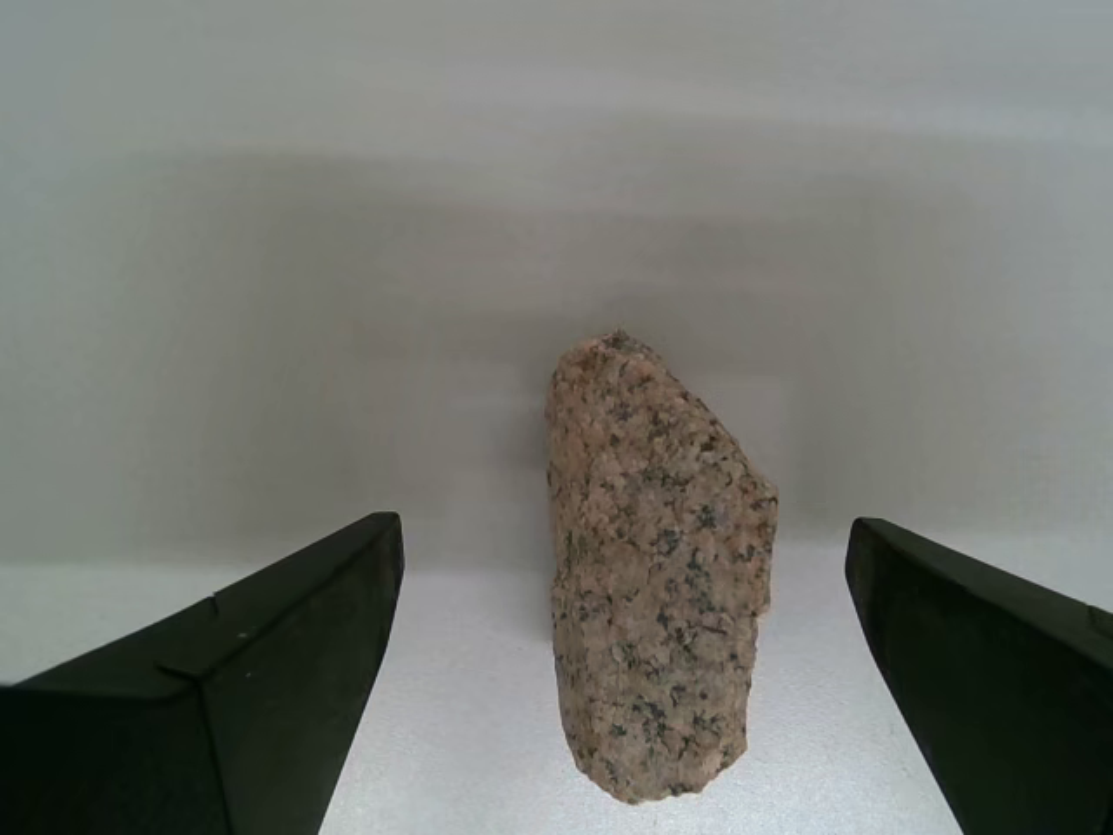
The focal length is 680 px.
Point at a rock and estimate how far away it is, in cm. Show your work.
Location: (663, 512)
Edge pixels: (559, 568), (770, 563)
Span in the image = sqrt((770 - 559)^2 + (568 - 563)^2) = 211 px
Actual span ≈ 3.1 cm
Distance from the camera = focal length * actual span / span in the image = 680 * 3.1 / 211 = 10.0 cm
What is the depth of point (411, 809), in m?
0.132
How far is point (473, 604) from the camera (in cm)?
13.2
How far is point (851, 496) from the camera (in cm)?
13.7
